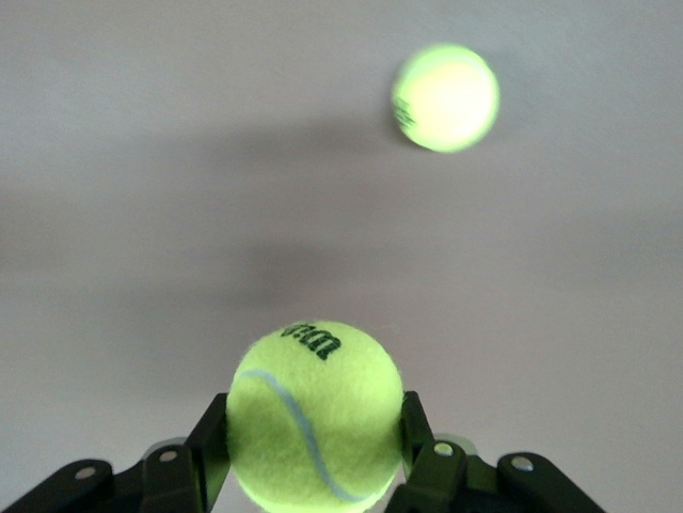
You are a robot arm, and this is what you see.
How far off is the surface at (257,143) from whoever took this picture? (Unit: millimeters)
Roughly 339 millimetres from the viewpoint.

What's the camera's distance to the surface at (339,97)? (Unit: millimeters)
About 319 millimetres from the camera.

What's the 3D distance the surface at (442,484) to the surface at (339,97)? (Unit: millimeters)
approx 286 millimetres

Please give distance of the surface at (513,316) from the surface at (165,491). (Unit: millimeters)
approx 330 millimetres

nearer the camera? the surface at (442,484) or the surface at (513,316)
It's the surface at (442,484).

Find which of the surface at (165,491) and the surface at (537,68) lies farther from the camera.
the surface at (537,68)

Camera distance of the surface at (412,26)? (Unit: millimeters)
Roughly 296 millimetres from the viewpoint.

